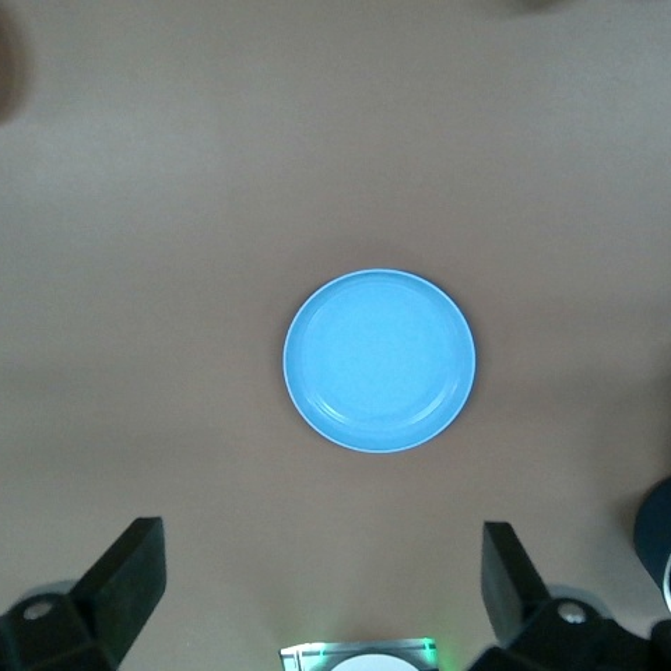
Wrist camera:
The horizontal offset in the image from the tool tip to the blue plate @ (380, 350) is 3 cm right.
The fingertips would come level with the blue plate after a forward move of 41 cm.
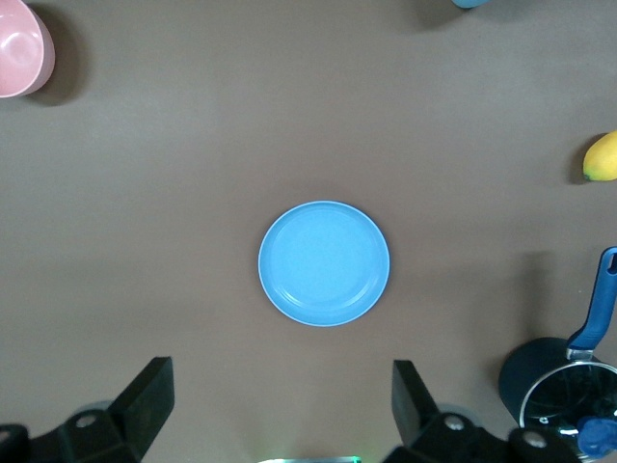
The horizontal offset in the image from the tool tip to the blue plate @ (324, 258) is 4 cm right.
The fingertips would come level with the blue plate @ (324, 258) after a forward move of 41 cm.
